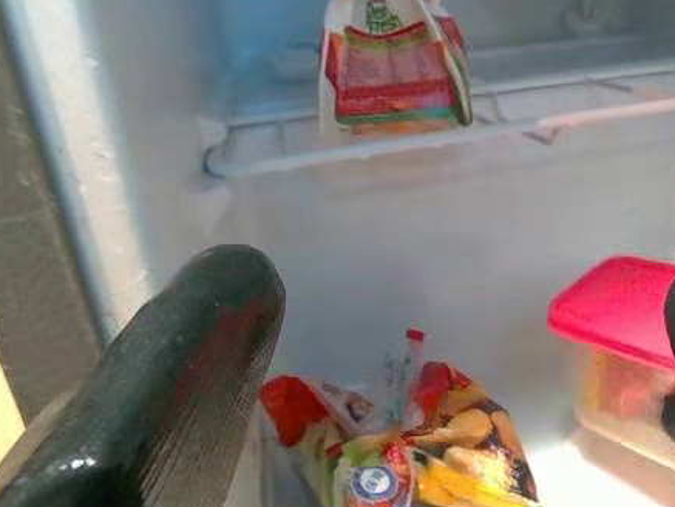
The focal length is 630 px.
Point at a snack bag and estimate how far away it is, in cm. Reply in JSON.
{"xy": [470, 459], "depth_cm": 27.3}
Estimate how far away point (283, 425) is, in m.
0.295
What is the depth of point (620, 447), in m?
0.312
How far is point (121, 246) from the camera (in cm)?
13.3
